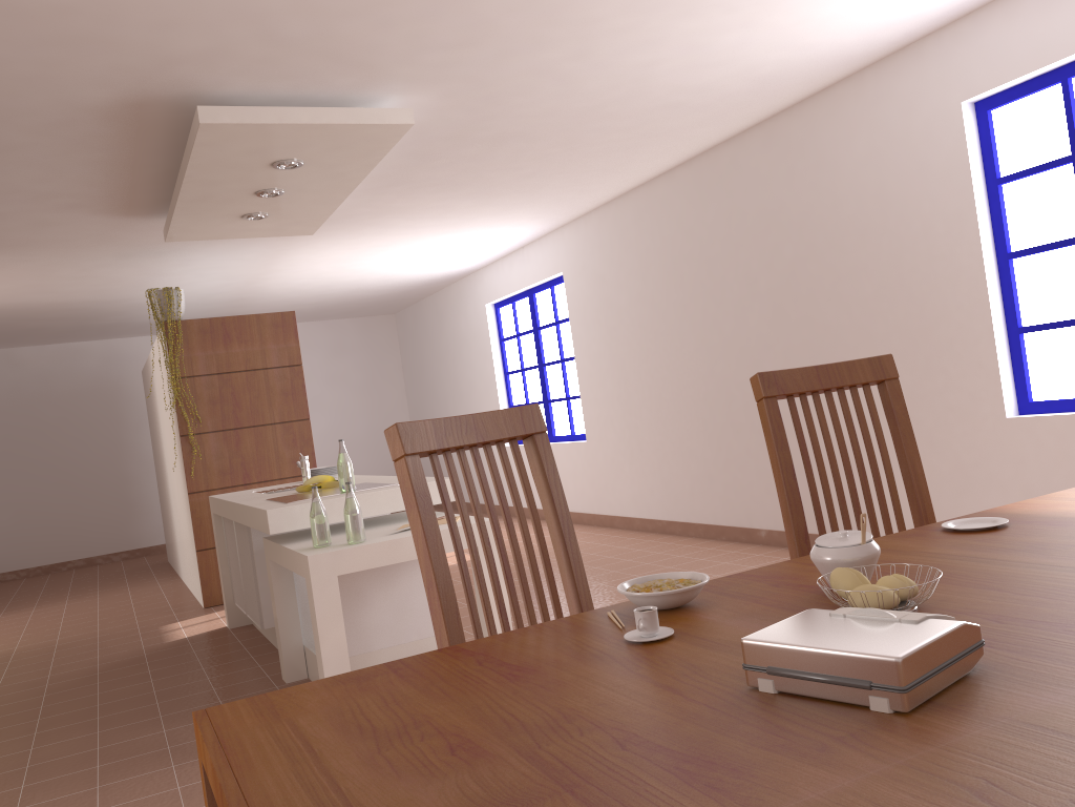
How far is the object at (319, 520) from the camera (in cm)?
352.9
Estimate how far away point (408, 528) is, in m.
3.730
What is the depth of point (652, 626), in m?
1.187
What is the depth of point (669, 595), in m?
1.348
